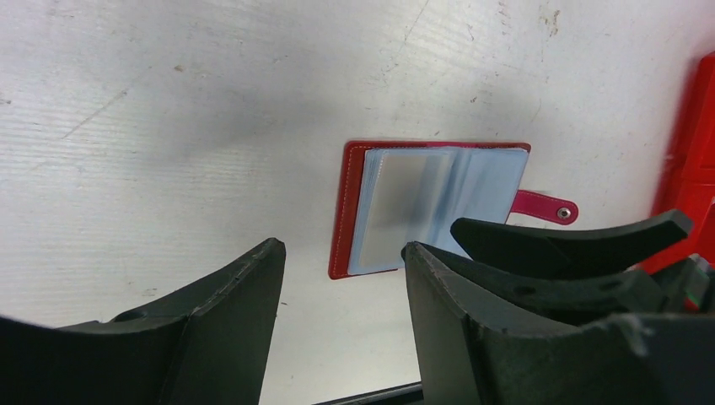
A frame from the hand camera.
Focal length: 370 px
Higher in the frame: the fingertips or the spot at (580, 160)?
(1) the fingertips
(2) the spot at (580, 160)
(2) the spot at (580, 160)

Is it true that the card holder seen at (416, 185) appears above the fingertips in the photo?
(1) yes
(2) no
(1) yes

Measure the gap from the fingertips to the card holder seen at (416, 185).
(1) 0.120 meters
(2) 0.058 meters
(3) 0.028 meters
(1) 0.120 meters

